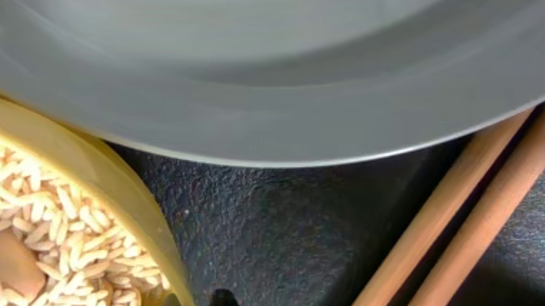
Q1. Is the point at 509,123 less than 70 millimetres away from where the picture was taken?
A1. No

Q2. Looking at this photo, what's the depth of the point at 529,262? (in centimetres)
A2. Its depth is about 14.6 centimetres.

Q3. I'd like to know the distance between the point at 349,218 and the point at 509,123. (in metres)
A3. It comes to 0.045 metres.

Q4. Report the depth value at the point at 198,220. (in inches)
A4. The point at 198,220 sits about 4.6 inches away.

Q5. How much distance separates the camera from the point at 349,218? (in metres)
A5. 0.126 metres, roughly.

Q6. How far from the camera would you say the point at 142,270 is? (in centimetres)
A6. It's 10.7 centimetres away.

